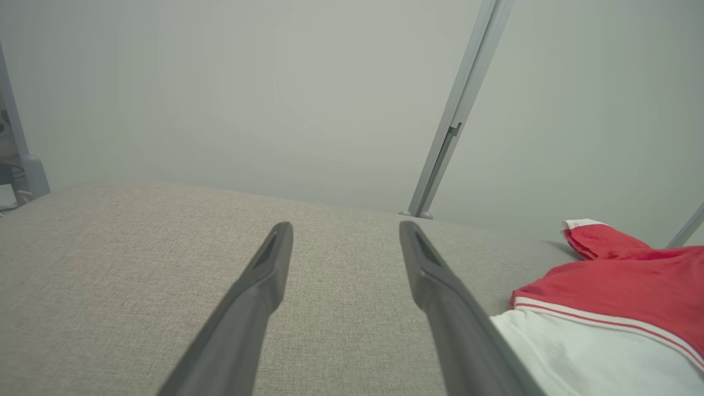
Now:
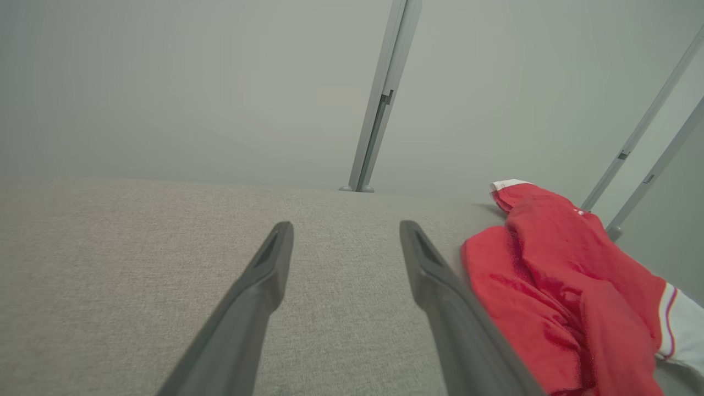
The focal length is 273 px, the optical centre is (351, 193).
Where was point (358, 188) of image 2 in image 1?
[418, 214]
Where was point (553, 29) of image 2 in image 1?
[633, 67]
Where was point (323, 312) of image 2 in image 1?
[408, 324]
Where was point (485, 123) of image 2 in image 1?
[556, 159]
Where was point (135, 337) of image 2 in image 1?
hidden
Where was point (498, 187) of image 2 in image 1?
[571, 225]
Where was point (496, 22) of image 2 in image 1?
[572, 60]
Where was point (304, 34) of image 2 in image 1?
[383, 71]
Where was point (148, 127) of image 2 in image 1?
[242, 146]
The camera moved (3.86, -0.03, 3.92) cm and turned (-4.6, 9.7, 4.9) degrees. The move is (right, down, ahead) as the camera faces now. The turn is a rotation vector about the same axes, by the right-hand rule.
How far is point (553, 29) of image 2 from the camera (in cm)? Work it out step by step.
In image 1: (633, 67)
Lens distortion: too large to triangulate
Depth by eye ≈ 68.0 cm
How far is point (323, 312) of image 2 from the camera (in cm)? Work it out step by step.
In image 1: (408, 324)
Lens distortion: small
Corrected for the turn = (408, 324) rotated by (4.6, -9.7, -4.9) degrees = (369, 292)
Parallax in x = 369 − 323 = 46 px
Pixels from centre = 369 − 351 = 18 px
Depth = (focal length × move right − pixels from centre × move ahead) ÷ parallax = (273 × 3.86 − 18 × 3.92) ÷ 46 = (1053.78 − 70.56) ÷ 46 = 983.22 ÷ 46 = 21.4 cm
